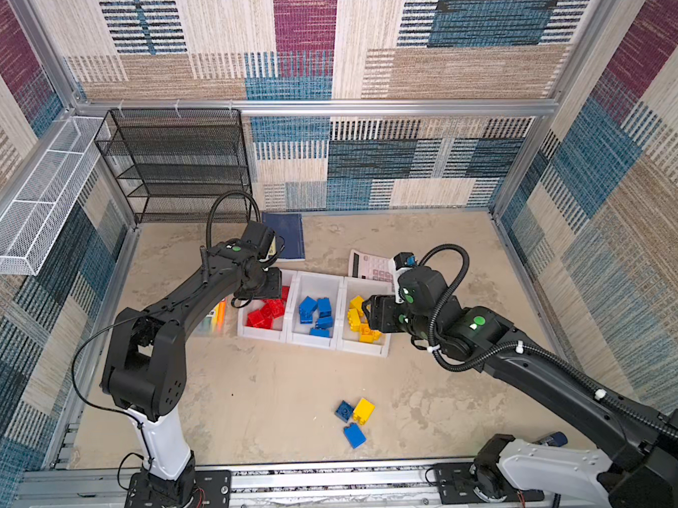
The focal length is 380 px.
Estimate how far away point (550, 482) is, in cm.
56.2
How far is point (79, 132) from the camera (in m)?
0.945
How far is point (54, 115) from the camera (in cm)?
89.8
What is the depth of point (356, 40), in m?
0.852
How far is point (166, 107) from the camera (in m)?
0.919
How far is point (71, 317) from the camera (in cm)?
94.2
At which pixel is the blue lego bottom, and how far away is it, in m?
(353, 434), 0.823 m
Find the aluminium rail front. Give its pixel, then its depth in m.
(381, 501), 0.741 m
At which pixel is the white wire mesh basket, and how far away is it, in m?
(19, 239), 0.719 m
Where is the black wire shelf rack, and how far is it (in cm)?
(174, 164), 111.2 cm
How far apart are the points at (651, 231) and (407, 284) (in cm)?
51.7
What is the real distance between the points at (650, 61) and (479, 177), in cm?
49.4
